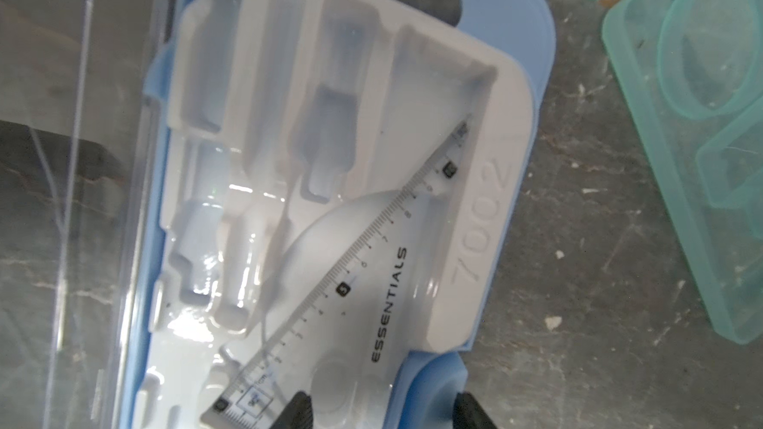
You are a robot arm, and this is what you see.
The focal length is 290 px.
### Gripper pointing at the ruler with under 21 mm of offset from its axis? (yes/no)
No

### Forward gap along the approach axis between gripper tips and the ruler? No need to be exact. Tell me briefly.
Something like 11 mm.

